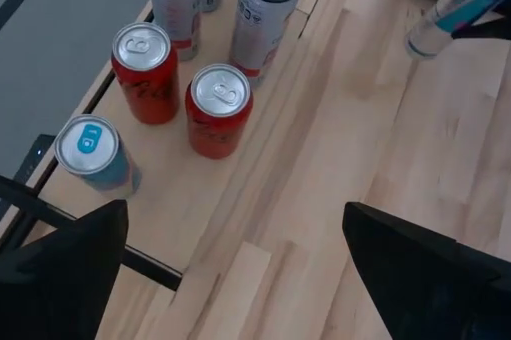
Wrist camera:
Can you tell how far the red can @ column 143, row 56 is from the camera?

The red can @ column 143, row 56 sits about 11.9 in away.

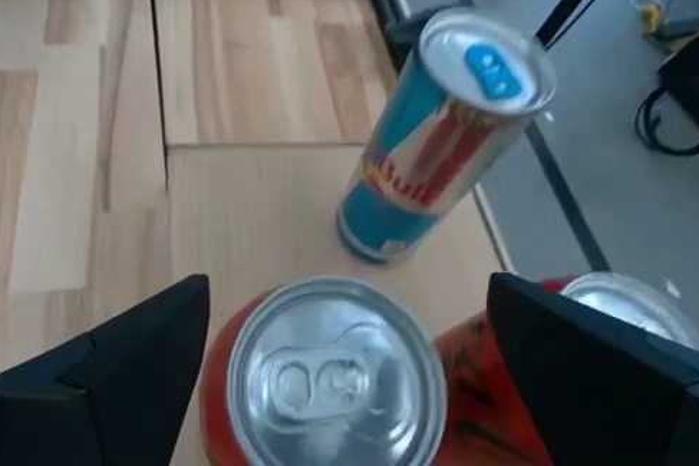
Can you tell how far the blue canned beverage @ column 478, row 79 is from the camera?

The blue canned beverage @ column 478, row 79 sits about 6.5 in away.

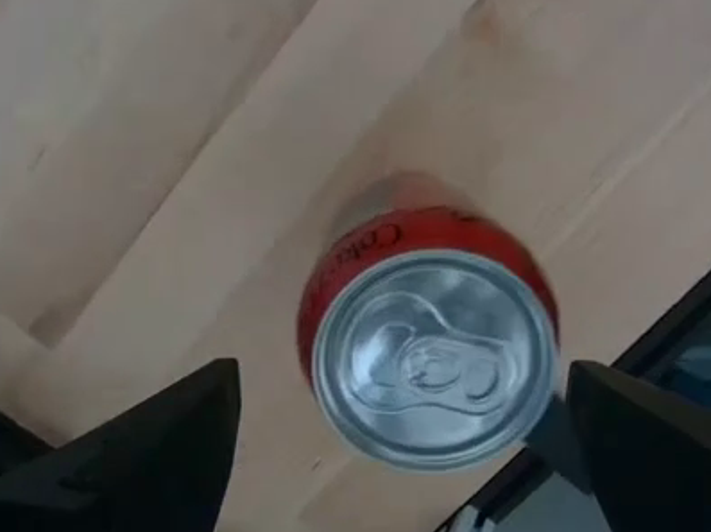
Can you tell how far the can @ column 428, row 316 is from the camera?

The can @ column 428, row 316 sits about 5.3 in away.

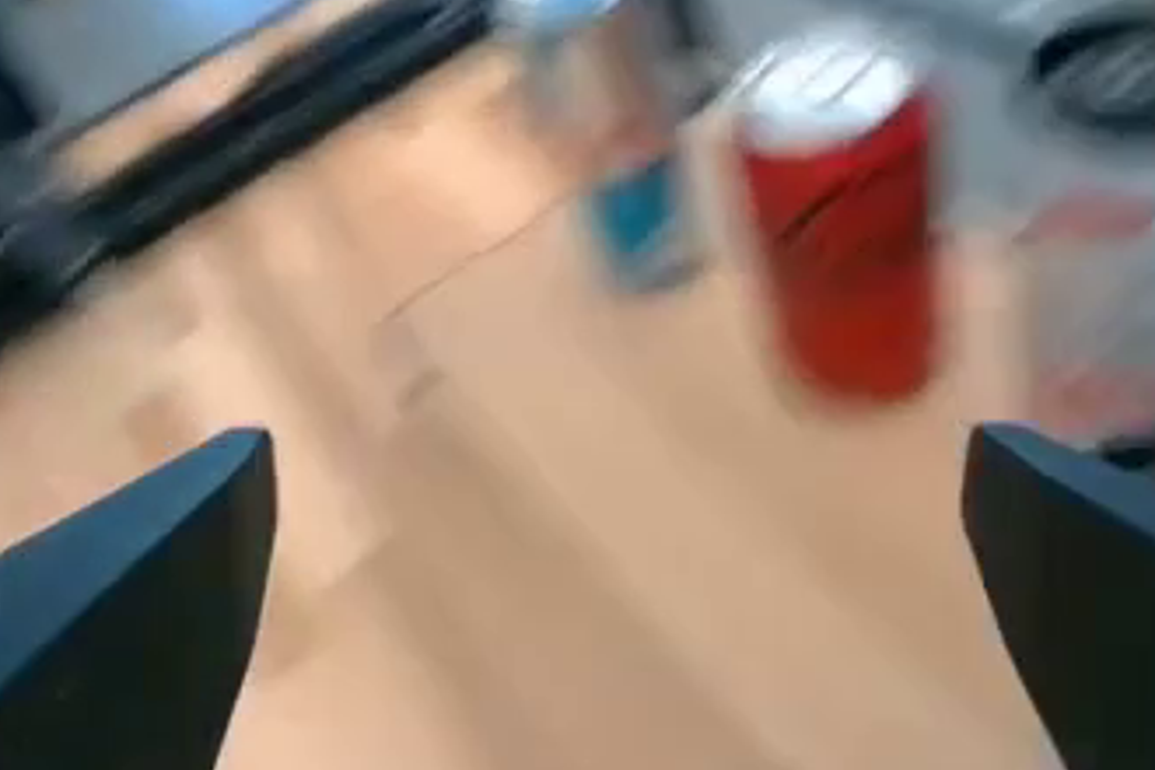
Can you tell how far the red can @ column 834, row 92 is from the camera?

The red can @ column 834, row 92 sits about 13.1 in away.

